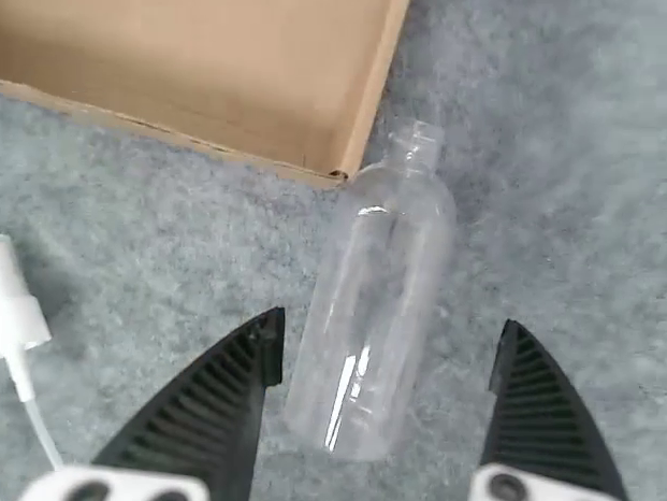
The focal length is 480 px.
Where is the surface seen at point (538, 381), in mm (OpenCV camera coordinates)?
(43, 27, 102)

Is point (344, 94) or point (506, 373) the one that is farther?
point (344, 94)

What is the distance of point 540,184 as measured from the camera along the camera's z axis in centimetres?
19.3

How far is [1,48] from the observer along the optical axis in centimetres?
19.1

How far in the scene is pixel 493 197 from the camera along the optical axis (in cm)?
19.2

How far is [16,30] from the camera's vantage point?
0.191 metres

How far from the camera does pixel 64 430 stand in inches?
7.58

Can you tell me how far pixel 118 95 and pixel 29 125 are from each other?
0.113 feet

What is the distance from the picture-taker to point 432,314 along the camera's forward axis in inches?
7.69

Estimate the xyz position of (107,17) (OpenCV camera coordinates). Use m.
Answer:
(-0.090, -0.092, 0.194)

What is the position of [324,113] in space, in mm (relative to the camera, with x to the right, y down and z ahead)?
(-3, -55, 194)

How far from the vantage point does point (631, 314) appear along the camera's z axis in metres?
0.200

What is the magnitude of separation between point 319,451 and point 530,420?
12.5 centimetres

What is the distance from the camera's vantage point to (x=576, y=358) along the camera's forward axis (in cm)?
20.0

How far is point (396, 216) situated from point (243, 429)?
11.6cm

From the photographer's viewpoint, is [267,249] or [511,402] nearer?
[511,402]

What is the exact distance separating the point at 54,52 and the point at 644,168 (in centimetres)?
24.1

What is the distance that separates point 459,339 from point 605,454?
115mm

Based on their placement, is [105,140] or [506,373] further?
[105,140]

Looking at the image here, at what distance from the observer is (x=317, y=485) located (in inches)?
7.83

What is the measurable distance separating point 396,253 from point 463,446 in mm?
86
